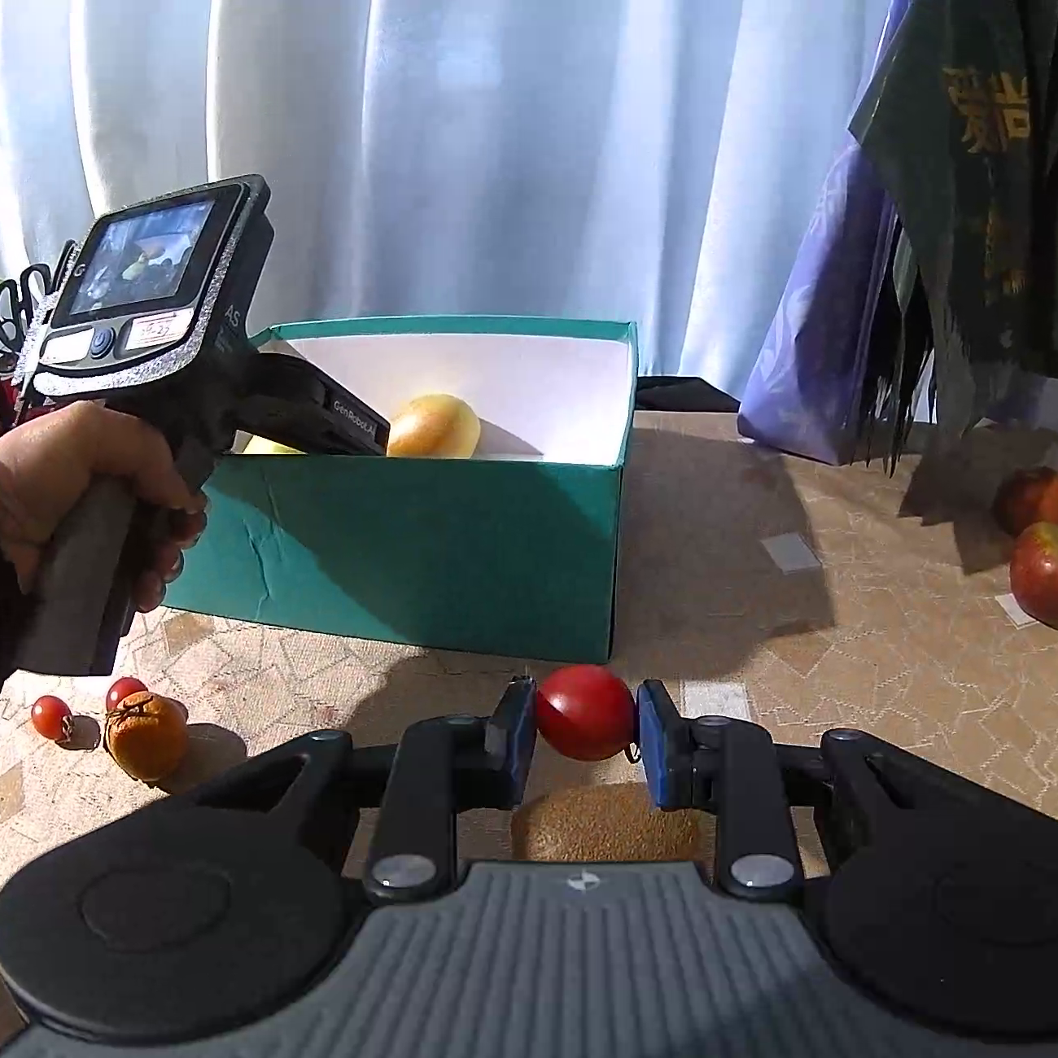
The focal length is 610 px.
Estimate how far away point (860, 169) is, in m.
0.319
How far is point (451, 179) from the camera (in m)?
0.476
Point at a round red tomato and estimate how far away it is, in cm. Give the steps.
Pixel: (583, 703)
Edges: (586, 665), (586, 760)
Size in pixels = 760 − 665 = 95 px
Physical size ≈ 2.2 cm
Depth = focal length × physical size / size in pixels = 610 × 2.2 / 95 = 14.1 cm
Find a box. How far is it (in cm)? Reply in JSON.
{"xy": [492, 553], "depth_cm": 25.8}
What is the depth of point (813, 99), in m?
0.423
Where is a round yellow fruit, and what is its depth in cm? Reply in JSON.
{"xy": [438, 424], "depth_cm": 39.6}
